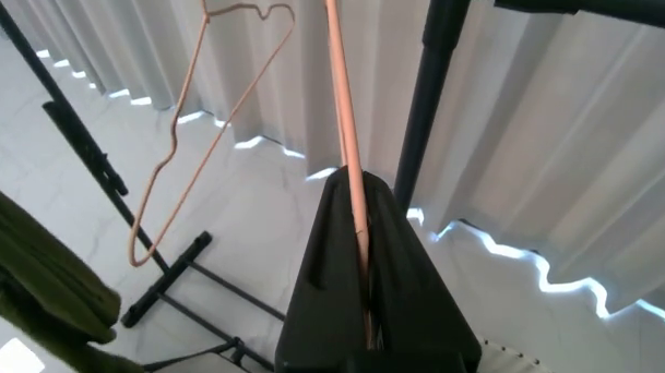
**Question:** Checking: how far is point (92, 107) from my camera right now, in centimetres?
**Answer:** 184.4 centimetres

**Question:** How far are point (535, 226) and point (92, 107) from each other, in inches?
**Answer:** 83.8 inches

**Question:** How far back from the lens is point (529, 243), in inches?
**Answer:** 49.2 inches

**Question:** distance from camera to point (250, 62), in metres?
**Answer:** 1.383 metres

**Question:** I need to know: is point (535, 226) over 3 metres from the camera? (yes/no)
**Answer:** No

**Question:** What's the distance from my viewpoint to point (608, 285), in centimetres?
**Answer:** 115.9 centimetres

